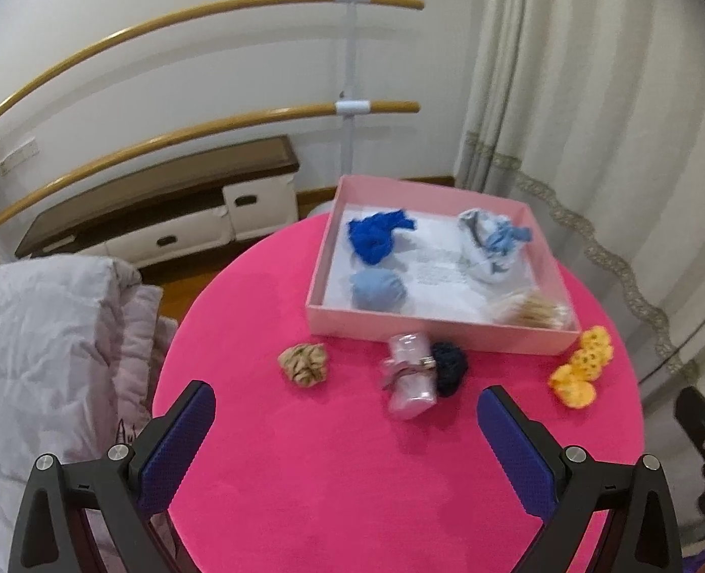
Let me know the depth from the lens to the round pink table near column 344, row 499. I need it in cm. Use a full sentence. In this image, the depth of the round pink table near column 344, row 499 is roughly 23.1 cm.
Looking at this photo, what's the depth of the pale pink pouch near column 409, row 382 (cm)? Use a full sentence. Measured from the camera, the pale pink pouch near column 409, row 382 is 26.0 cm away.
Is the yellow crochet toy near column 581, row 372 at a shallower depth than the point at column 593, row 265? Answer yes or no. yes
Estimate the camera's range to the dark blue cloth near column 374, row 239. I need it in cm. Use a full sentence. The estimated depth of the dark blue cloth near column 374, row 239 from the camera is 38.7 cm.
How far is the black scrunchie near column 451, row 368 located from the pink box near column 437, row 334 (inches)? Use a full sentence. The segment joining the black scrunchie near column 451, row 368 and the pink box near column 437, row 334 has a length of 1.6 in.
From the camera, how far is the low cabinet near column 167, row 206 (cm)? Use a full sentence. The low cabinet near column 167, row 206 lies at roughly 118.6 cm from the camera.
